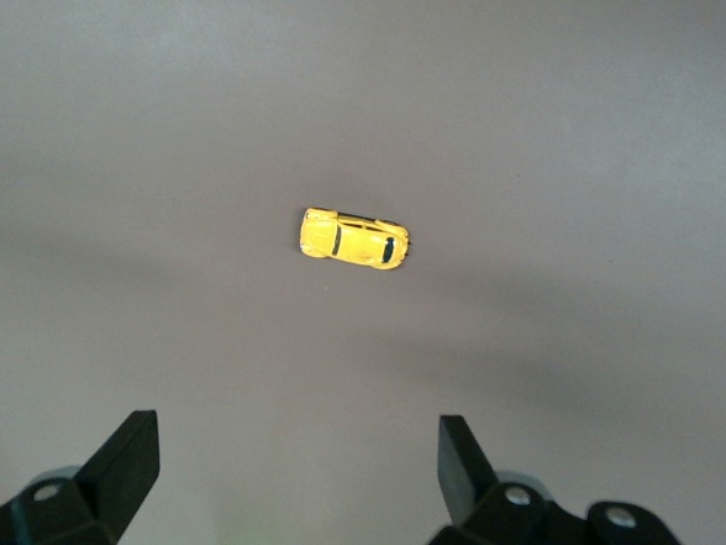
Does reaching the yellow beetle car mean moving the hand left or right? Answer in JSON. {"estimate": "right"}
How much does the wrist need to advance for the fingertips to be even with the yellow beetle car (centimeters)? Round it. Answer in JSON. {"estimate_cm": 29}
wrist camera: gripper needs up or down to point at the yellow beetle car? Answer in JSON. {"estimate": "up"}
